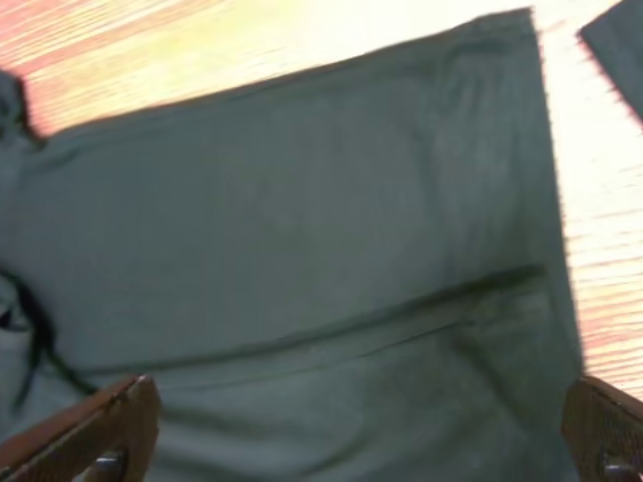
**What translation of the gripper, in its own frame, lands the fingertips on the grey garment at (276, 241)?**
Left by 60mm, down by 57mm and forward by 204mm.

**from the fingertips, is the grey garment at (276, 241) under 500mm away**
Yep.

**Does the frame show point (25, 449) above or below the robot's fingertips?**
Below.

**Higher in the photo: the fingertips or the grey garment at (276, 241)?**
The grey garment at (276, 241).

